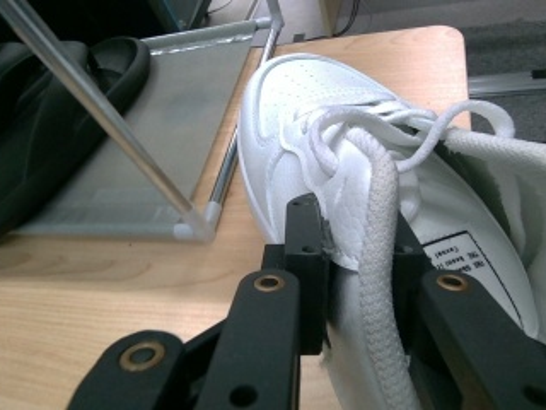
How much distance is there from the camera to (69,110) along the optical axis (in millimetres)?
343

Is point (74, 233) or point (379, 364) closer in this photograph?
point (379, 364)

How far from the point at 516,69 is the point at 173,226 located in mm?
1174

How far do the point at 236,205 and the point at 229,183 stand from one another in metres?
0.023

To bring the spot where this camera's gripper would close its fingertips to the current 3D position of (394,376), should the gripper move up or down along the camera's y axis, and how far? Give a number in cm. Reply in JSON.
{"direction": "down", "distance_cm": 2.8}

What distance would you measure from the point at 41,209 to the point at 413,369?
0.347 meters

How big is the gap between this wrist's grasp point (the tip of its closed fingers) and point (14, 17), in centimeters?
13.6

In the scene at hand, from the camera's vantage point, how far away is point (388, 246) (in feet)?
0.257

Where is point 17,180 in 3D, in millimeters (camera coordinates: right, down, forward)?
(-205, -20, 319)

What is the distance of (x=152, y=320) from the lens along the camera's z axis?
246 millimetres

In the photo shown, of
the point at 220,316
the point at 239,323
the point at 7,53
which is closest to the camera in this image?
the point at 239,323

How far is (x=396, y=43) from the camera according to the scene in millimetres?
322

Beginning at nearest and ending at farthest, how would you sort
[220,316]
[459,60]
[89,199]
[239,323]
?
1. [239,323]
2. [220,316]
3. [459,60]
4. [89,199]

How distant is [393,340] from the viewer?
74 millimetres

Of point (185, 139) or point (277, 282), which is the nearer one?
point (277, 282)

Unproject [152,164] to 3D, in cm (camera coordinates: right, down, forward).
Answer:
(-6.4, -2.2, 20.5)

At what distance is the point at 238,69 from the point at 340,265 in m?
0.324

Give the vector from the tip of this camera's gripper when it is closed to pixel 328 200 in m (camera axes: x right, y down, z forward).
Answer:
(-0.003, -0.008, -0.005)

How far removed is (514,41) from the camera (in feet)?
3.596

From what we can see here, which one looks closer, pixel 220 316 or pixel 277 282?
pixel 277 282

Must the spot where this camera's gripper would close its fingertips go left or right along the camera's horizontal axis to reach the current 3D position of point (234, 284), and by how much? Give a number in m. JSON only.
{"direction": "left", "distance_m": 0.043}

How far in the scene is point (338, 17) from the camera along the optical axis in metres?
1.452

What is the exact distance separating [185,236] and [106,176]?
11.9cm

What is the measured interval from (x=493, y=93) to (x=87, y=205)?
1101mm

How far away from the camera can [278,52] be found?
1.231 feet

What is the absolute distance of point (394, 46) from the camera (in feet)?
1.049

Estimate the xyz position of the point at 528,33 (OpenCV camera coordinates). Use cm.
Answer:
(80.8, -54.5, 109.7)
